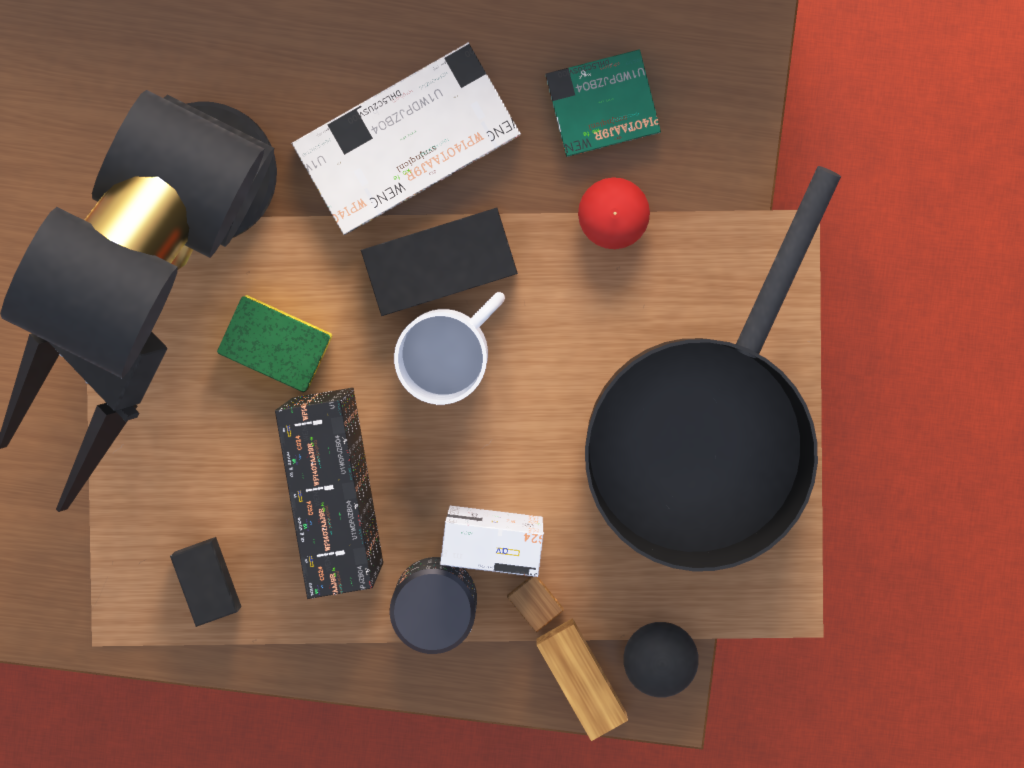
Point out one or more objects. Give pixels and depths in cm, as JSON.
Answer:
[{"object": "ball", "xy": [661, 659], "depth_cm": 288.4}, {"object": "can", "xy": [433, 606], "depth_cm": 283.9}]

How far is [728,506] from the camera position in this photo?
2940mm

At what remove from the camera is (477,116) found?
9.485ft

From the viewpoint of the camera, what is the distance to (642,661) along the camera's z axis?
2.889 m

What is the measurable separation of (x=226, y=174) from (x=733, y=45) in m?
0.593

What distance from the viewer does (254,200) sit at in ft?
9.510

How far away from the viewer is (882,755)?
356.8cm

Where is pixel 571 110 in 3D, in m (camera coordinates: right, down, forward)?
(0.052, -0.241, 2.902)

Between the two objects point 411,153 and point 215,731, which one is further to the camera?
point 215,731

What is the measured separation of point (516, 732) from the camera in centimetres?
356.9

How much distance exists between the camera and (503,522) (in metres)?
2.842

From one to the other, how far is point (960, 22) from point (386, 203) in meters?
0.897

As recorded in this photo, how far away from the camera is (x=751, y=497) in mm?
2940

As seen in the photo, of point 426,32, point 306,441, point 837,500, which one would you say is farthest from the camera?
point 837,500

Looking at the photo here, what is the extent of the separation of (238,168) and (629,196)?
46.7 centimetres

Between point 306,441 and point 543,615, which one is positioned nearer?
point 306,441

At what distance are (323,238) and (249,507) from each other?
24.9 cm

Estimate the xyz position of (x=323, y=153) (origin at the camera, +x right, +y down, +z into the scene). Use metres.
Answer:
(-0.165, -0.202, 2.893)
